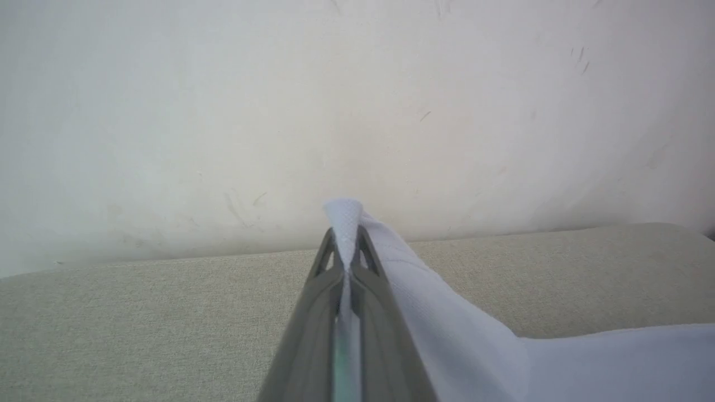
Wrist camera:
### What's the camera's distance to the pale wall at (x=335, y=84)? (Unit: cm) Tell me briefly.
29.0 centimeters.

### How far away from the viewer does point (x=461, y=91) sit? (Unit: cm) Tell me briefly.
That's 30.8 centimeters.

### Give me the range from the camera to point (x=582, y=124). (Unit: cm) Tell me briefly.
Around 35.9 centimeters.

